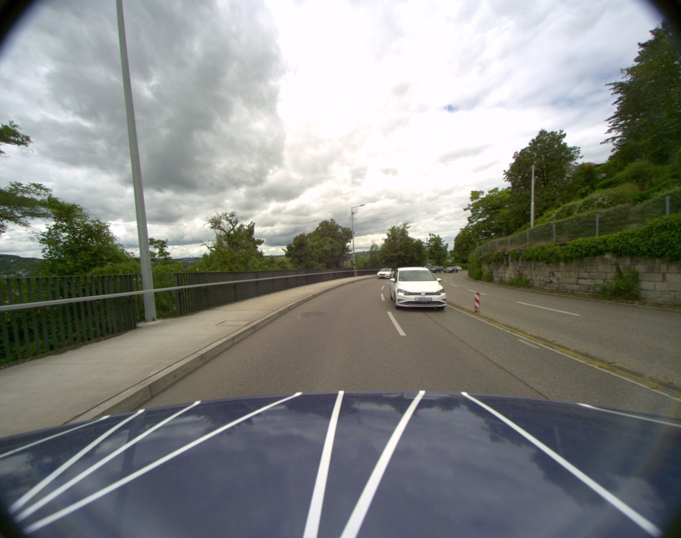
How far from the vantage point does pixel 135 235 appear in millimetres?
5958

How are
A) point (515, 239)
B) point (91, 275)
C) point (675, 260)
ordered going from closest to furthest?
point (91, 275) → point (675, 260) → point (515, 239)

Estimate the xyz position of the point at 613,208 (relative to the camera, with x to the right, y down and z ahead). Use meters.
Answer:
(13.05, -3.03, 11.50)

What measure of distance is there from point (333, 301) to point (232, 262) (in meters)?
7.53

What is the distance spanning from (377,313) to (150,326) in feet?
22.5

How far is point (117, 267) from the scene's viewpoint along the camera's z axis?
24.6 feet

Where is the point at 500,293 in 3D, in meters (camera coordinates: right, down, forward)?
(9.79, 1.36, 14.80)

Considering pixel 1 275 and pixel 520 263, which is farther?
pixel 520 263

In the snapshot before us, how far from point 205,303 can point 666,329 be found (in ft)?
43.4

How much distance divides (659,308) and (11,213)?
21635 millimetres

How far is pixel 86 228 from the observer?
725cm

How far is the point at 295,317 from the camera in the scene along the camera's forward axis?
27.2 feet

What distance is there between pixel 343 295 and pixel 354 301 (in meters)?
2.53

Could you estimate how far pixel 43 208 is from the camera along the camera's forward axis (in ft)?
25.3

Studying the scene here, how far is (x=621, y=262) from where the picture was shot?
941cm

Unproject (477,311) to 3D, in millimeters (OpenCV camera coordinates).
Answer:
(4277, 1255, 7534)

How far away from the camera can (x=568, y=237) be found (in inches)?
489

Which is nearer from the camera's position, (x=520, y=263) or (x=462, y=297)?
(x=462, y=297)

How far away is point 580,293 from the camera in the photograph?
11349 millimetres

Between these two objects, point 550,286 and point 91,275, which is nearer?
point 91,275

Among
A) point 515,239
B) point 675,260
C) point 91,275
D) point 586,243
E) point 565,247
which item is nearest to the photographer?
point 91,275

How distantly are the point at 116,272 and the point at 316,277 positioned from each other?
15867 mm

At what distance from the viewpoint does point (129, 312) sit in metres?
5.46
